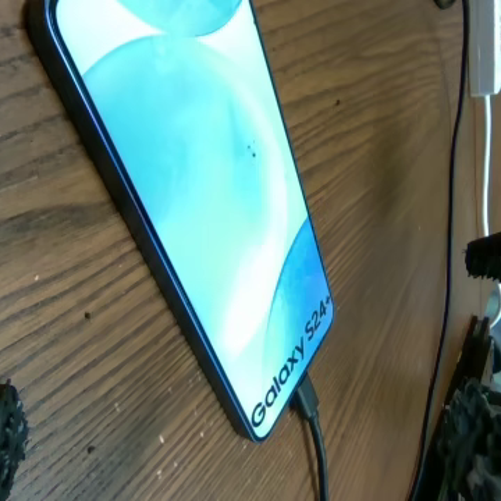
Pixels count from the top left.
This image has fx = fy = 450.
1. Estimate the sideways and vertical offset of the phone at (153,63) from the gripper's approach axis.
left by 21 millimeters, up by 65 millimeters
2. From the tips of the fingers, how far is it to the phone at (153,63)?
85 millimeters
